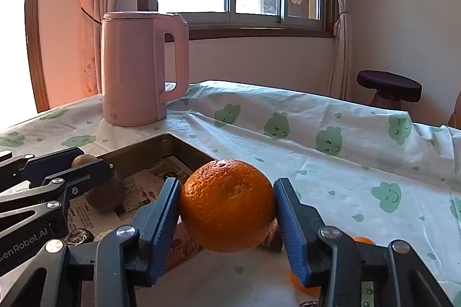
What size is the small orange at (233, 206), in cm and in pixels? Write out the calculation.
Actual size ≈ 4.2 cm
Endpoints: (179, 206), (275, 206)
Size in pixels = 275 - 179 = 96 px
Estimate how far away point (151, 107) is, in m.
0.461
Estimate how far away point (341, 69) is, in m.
2.109
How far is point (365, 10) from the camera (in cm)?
201.8
